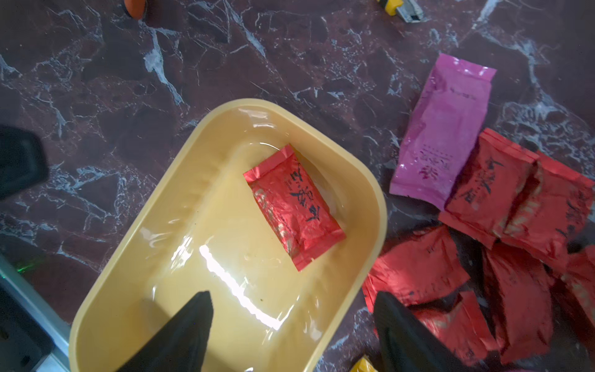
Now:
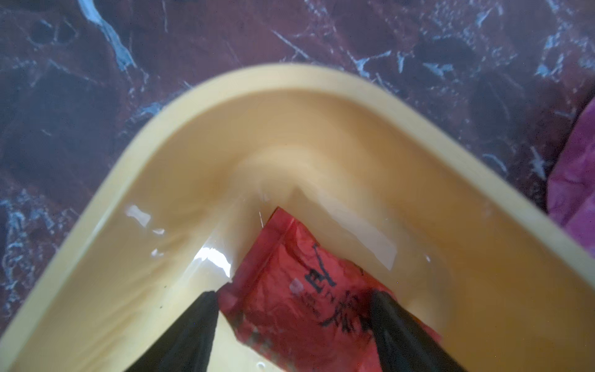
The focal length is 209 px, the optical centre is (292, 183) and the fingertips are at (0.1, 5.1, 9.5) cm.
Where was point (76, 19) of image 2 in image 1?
[156, 82]
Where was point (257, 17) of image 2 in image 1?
[243, 76]
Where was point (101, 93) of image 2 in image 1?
[166, 116]
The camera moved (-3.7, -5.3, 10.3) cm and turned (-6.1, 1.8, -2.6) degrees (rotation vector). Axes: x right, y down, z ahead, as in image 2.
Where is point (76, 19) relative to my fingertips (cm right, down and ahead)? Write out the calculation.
Match in image 1: (156, 82)
Lens distortion: small
With the camera's turn undone = (156, 82) rotated by (6.1, -1.8, 2.6) degrees = (143, 43)
Parallax in x = 143 - 76 = 67 px
Pixels from centre = 143 - 292 = -149 px
Depth = (focal length · move right - pixels from centre · move ahead) / parallax = (209 · (-3.7) - (-149) · 10.3) / 67 = (-773.3 - (-1534.7)) / 67 = 761.4 / 67 = 11.4 cm
Right of the camera ≈ -11.8 cm
Down from the camera ≈ -8.4 cm
From the fingertips = (right, down, depth) - fingertips = (-11.8, -8.4, 11.4) - (0.1, 5.1, 9.5) = (-11.9, -13.5, 1.9) cm
Between the fingers? no
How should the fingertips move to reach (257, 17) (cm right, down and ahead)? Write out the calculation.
Match in image 1: (243, 76)
Lens distortion: small, but non-square pixels can throw off triangulation
Depth ≈ 11.4 cm
Right of the camera ≈ -1.9 cm
Down from the camera ≈ -8.4 cm
From the fingertips = (right, down, depth) - fingertips = (-1.9, -8.4, 11.4) - (0.1, 5.1, 9.5) = (-2.0, -13.5, 1.9) cm
Between the fingers? no
